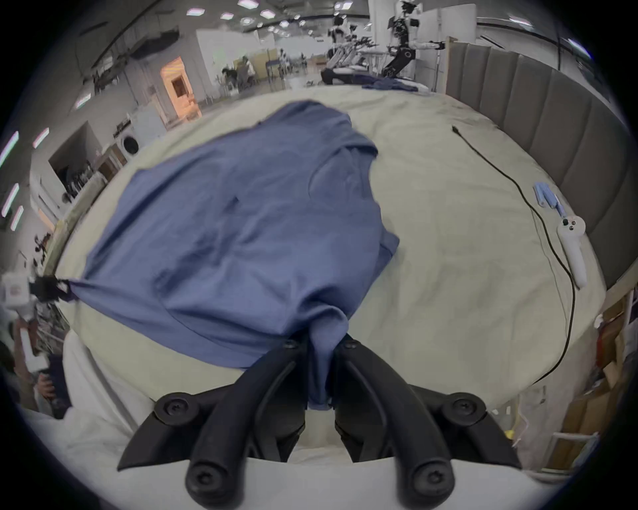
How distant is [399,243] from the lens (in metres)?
0.165

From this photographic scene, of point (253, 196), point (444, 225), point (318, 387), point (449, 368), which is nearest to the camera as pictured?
point (318, 387)

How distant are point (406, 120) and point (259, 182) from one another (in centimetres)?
37.0

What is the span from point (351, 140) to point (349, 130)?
0.160 feet

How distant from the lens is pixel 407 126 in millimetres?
308

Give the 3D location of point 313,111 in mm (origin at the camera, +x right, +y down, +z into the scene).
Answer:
(-13, -314, 334)

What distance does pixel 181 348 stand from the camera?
0.127 m

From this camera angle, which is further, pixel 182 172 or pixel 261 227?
pixel 182 172

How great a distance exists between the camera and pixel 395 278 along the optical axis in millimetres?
148

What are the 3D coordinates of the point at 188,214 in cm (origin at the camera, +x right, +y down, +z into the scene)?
(-16.8, -5.3, 20.2)

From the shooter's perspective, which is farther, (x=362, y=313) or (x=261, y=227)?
(x=261, y=227)

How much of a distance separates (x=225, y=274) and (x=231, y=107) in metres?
0.956

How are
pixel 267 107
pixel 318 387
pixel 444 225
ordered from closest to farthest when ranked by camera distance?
1. pixel 318 387
2. pixel 444 225
3. pixel 267 107

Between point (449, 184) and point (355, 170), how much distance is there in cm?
13.2

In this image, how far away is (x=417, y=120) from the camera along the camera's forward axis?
332 mm

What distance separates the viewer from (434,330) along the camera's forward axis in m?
0.121

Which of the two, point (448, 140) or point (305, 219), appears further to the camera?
point (448, 140)

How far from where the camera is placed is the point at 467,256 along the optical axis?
0.148 meters

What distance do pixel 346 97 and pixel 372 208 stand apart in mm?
564

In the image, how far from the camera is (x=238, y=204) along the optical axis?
7.61 inches

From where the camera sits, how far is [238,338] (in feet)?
0.408

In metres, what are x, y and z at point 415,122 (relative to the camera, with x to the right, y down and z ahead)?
(0.221, -0.305, 0.325)

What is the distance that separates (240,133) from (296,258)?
1.208 feet
